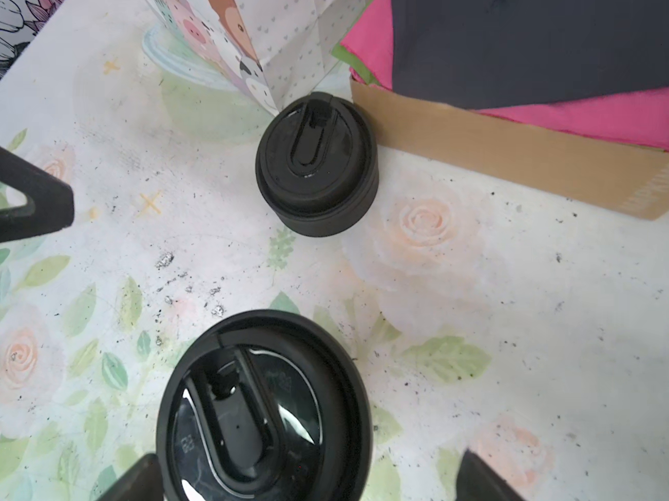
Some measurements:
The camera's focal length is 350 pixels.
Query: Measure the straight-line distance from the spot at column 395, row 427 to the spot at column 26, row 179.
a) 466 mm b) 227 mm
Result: b
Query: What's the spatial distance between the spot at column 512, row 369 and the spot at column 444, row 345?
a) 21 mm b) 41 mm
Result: b
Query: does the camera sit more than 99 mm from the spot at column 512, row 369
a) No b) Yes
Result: b
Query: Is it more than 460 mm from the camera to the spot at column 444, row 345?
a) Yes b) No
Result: b
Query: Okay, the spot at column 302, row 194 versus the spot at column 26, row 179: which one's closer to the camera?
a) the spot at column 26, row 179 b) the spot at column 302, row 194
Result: a
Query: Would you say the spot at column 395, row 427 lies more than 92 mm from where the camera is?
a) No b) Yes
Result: b
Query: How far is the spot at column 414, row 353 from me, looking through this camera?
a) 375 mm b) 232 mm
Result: b
